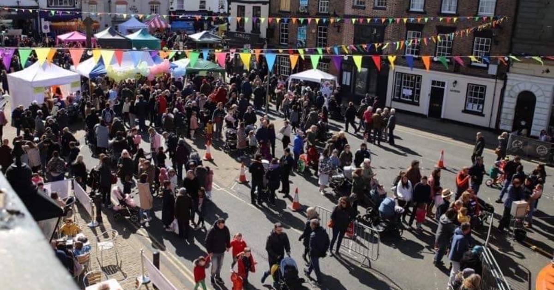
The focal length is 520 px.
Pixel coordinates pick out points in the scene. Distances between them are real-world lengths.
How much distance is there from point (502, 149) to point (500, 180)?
1783mm

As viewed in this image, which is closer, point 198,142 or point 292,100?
point 198,142

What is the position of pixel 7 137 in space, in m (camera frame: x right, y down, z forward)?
(-11.13, -0.31, 21.33)

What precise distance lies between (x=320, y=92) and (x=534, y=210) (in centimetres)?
1303

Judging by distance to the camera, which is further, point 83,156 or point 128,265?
point 83,156

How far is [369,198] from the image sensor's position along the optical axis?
14586mm

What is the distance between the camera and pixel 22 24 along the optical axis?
49844 mm

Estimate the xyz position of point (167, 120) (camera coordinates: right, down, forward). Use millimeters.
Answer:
(-4353, -981, 20531)

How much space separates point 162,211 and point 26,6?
44.1 m

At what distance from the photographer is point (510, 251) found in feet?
43.5

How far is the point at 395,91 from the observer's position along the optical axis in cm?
3091

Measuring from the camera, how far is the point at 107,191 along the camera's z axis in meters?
14.7

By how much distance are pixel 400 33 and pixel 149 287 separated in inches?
924

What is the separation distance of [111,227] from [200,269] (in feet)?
14.9

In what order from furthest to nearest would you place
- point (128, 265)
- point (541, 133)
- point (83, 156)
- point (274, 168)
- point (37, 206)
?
1. point (541, 133)
2. point (83, 156)
3. point (274, 168)
4. point (128, 265)
5. point (37, 206)

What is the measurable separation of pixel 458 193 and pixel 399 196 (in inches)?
81.1

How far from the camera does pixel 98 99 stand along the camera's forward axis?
927 inches

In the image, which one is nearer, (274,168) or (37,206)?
(37,206)

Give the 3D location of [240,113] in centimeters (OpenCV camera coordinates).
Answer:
(-166, -143, 2372)

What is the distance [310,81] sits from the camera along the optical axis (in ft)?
98.2

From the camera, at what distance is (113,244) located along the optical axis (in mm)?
11922

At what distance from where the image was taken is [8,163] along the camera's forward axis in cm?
1532

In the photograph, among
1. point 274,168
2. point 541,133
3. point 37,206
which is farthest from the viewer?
point 541,133
